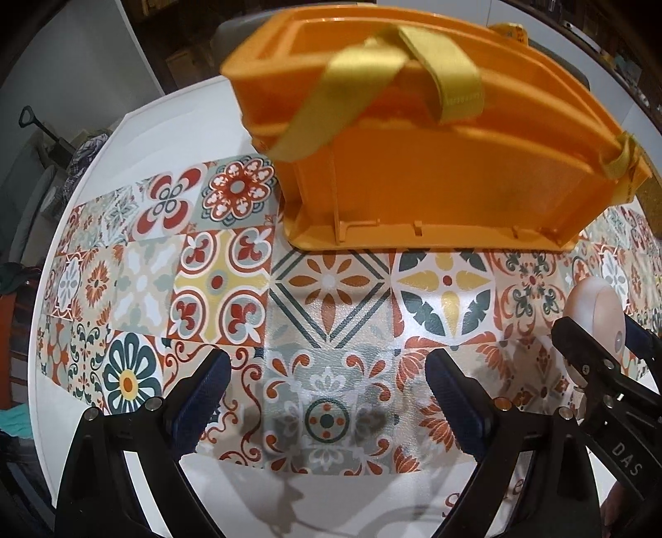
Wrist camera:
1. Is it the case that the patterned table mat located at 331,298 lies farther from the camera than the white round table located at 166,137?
No.
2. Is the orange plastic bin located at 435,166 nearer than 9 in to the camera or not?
Yes.
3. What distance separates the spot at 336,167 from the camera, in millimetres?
119 mm.
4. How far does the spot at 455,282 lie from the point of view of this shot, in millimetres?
180 mm.
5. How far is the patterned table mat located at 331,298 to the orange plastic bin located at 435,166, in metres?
0.113 m.
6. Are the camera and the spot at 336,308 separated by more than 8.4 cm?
Yes.
